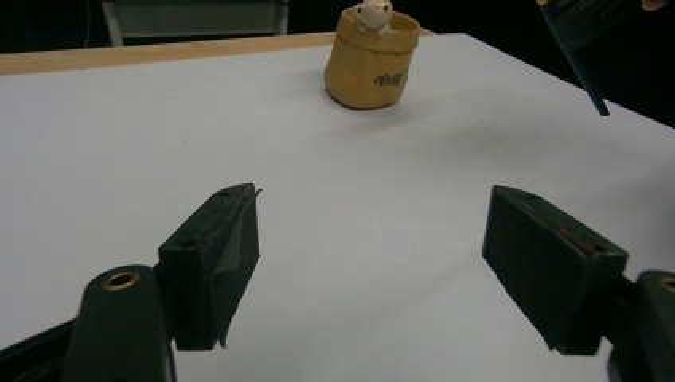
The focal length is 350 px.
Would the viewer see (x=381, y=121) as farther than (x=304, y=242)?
Yes

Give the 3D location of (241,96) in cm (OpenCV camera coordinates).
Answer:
(-9.4, -9.2, 33.4)

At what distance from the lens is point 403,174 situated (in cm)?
28.5

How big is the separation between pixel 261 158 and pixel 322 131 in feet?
0.225

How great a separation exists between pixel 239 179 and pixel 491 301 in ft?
0.599

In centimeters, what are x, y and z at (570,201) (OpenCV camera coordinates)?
(20.0, 0.9, 29.5)

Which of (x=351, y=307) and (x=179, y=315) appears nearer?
(x=179, y=315)

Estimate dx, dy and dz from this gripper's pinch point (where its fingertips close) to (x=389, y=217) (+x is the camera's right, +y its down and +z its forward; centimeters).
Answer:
(2.6, 1.1, 13.0)

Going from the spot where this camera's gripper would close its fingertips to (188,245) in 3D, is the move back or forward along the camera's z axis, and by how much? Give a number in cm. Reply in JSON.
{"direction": "back", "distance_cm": 4.8}

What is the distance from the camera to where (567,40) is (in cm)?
20.5

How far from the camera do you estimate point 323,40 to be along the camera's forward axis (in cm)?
54.4

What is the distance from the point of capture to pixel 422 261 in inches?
8.57

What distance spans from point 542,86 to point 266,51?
38.7 centimetres

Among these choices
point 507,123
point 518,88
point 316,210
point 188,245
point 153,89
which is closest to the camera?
point 188,245

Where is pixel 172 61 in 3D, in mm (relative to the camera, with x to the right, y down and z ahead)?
(-177, -139, 368)

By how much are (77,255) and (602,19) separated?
12.55 inches

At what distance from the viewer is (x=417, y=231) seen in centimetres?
23.7

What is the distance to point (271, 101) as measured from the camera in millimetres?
337

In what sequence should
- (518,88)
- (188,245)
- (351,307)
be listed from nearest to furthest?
(188,245), (351,307), (518,88)

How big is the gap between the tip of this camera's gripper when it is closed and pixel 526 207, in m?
0.047

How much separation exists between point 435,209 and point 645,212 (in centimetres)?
20.3

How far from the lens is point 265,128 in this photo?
0.301 meters

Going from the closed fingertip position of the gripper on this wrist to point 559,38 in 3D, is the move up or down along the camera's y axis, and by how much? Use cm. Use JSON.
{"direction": "up", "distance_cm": 9.9}

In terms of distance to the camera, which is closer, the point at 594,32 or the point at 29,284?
the point at 29,284

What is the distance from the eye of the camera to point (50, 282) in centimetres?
16.8

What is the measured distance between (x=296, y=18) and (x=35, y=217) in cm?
169.6

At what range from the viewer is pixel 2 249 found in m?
0.176
